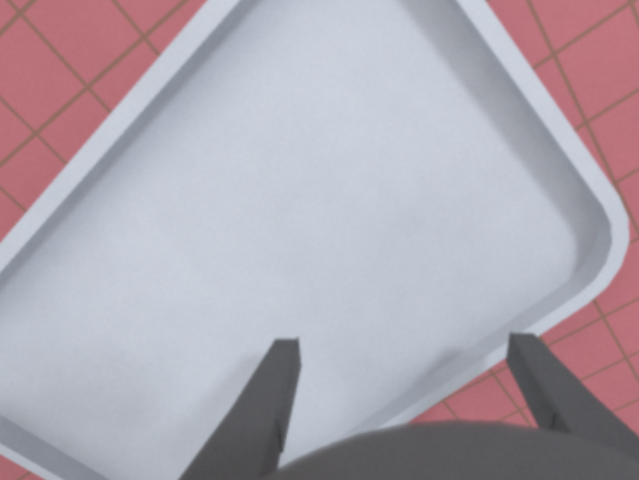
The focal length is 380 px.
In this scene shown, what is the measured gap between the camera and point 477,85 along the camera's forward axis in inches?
3.71

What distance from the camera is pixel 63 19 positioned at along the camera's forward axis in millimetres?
105

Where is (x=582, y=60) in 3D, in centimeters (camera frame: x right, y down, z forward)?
(7.0, -4.8, 9.1)

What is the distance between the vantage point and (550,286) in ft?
0.38

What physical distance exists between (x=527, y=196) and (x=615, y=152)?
28mm

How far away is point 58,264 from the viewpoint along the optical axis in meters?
0.13

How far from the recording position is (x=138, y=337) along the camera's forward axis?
140mm

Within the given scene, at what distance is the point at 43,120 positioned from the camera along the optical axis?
0.382ft

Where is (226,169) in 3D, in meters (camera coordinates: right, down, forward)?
(-0.025, -0.020, 0.112)

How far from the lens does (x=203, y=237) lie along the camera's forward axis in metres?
0.12

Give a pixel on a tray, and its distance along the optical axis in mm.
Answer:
(279, 215), 116 mm

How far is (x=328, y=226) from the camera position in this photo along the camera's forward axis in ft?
0.38
